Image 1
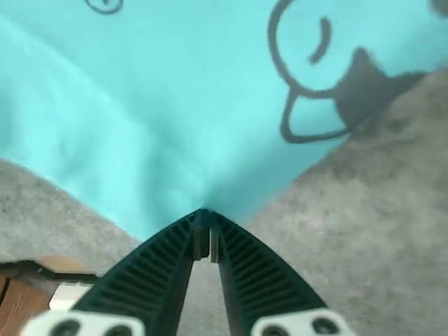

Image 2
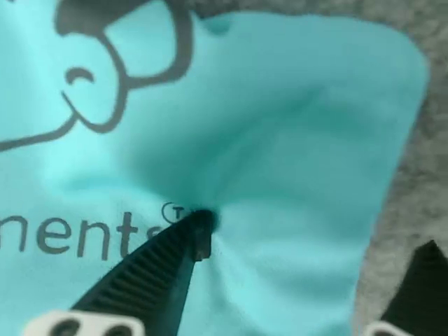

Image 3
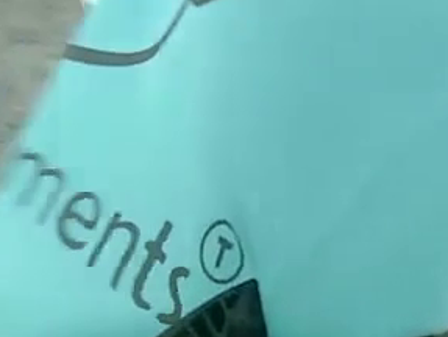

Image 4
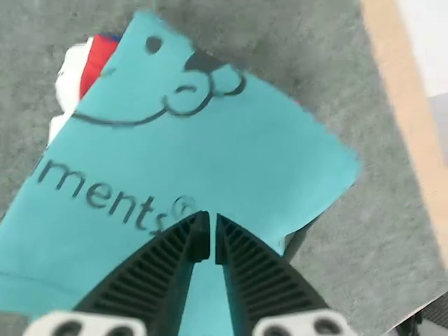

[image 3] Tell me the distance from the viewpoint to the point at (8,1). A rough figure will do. Approximately 0.26 m.
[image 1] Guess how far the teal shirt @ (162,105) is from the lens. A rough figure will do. Approximately 0.13 m.
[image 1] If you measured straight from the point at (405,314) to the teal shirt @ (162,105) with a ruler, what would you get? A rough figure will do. Approximately 0.21 m.
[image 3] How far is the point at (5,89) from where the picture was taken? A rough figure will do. Approximately 0.26 m.
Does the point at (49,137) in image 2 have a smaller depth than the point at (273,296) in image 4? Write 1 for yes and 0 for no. 0
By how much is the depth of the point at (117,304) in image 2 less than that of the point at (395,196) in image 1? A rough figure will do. 0.06 m.
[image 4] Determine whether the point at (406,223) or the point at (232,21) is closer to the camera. The point at (232,21).
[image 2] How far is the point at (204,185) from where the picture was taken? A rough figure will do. Approximately 0.13 m.
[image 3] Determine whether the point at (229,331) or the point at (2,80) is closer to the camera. The point at (229,331).
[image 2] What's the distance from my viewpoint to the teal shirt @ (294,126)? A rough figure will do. Approximately 0.12 m.
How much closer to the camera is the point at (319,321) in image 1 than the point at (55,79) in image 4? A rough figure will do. 0.16 m.
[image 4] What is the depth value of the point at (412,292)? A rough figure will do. Approximately 0.32 m.
